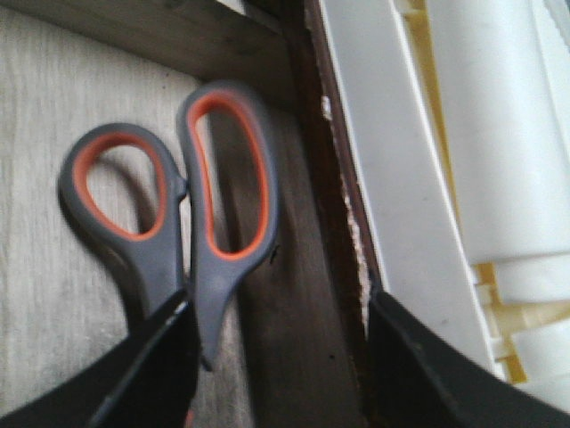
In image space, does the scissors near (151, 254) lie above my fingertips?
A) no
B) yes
B)
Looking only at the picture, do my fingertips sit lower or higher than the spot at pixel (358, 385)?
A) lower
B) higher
B)
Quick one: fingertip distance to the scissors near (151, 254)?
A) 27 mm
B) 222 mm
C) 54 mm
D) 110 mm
C)
